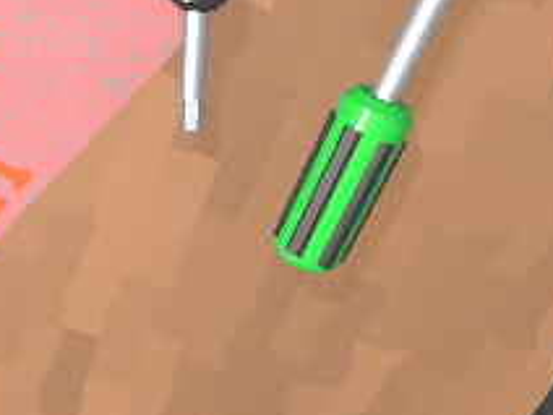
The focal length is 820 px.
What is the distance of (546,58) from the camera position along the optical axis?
0.27 m

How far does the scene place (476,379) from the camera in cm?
32.5

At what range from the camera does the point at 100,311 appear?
296 mm

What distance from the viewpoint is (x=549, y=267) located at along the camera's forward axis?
0.30 m
